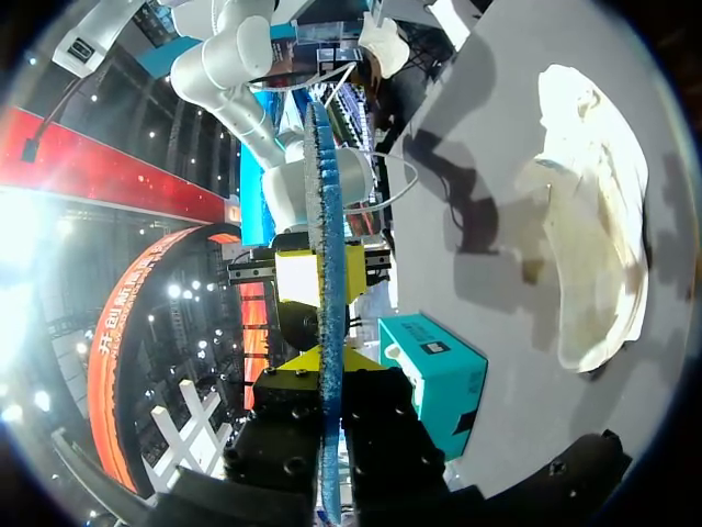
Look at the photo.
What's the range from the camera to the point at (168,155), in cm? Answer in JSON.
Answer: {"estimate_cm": 379.4}
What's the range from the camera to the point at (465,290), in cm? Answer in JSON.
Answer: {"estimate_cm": 44.4}
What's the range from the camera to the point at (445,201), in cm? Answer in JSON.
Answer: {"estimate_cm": 49.8}
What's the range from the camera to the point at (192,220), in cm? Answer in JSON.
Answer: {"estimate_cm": 454.8}
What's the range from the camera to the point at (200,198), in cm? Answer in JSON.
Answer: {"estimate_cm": 469.8}
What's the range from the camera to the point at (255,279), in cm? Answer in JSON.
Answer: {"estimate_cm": 17.6}
